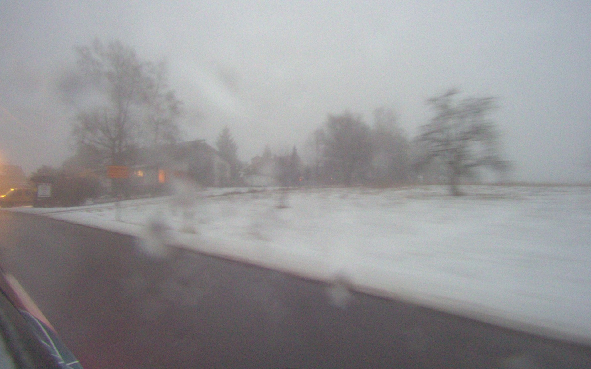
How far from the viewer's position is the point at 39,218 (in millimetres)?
18525

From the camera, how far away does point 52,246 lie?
8040mm

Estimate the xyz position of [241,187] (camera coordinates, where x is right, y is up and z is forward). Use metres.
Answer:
(-9.32, -0.70, 57.91)

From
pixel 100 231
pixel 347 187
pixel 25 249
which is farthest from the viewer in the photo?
pixel 347 187

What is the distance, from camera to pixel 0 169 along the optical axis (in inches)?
98.5

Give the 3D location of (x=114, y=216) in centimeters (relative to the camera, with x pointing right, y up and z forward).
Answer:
(-1107, -202, 1931)

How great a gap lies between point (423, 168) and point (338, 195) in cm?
1072

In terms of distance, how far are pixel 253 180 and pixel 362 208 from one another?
52267mm

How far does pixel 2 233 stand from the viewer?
429 inches

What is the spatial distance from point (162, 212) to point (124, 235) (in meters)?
8.88

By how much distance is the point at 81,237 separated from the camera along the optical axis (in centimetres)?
956

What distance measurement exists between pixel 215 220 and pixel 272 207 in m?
5.49

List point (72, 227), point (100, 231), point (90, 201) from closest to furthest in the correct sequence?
point (100, 231), point (72, 227), point (90, 201)

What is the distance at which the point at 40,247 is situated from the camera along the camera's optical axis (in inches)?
317

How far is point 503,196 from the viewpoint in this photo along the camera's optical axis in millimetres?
21919

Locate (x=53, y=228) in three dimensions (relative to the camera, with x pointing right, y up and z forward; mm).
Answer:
(-9656, -1796, 12505)

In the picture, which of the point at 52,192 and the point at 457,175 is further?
the point at 52,192

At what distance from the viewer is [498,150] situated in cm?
2065

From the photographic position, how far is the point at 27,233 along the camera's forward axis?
34.8ft

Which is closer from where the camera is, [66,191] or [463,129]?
[463,129]

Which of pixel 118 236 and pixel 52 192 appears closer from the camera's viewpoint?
pixel 118 236

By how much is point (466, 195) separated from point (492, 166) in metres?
3.46

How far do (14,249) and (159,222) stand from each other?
777 centimetres
